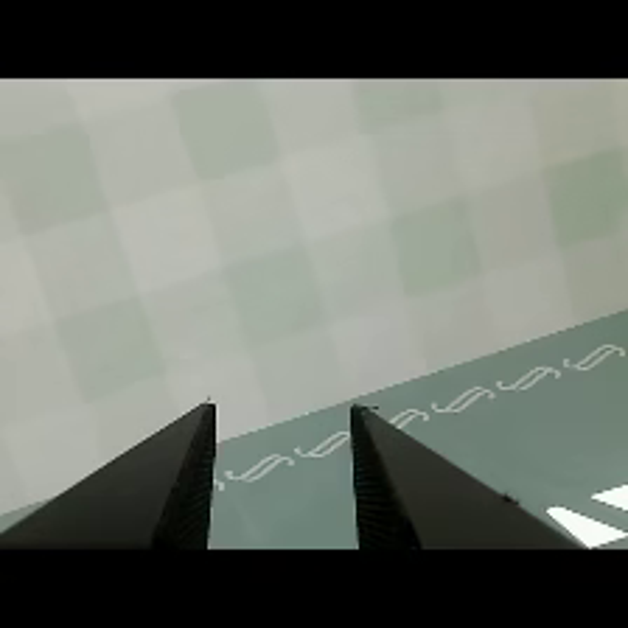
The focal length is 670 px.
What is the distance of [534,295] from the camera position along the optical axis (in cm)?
32.4

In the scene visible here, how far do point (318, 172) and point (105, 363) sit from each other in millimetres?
128

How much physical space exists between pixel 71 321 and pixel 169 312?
0.142 ft

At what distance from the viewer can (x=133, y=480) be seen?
8.4 centimetres

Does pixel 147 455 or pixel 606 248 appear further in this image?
pixel 606 248

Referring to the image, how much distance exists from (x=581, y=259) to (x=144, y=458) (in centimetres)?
28.7

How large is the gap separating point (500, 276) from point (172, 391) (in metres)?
0.163

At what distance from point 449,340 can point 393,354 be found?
0.028 m

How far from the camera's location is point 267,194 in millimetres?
300

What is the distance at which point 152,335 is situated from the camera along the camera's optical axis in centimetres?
30.4

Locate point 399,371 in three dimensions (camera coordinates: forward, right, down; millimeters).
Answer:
(322, 51, 22)

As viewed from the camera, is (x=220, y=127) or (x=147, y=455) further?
(x=220, y=127)

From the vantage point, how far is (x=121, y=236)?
295mm

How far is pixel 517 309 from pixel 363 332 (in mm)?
76

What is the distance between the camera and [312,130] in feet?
0.976

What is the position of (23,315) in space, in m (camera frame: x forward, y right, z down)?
(0.296, -0.118, -0.004)

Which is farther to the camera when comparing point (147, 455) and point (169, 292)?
point (169, 292)

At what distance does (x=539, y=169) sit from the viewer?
314 mm

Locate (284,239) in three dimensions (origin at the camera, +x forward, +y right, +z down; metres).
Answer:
(0.304, -0.004, -0.039)

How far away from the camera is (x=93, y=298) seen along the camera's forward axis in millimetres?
298

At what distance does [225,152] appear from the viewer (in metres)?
0.295
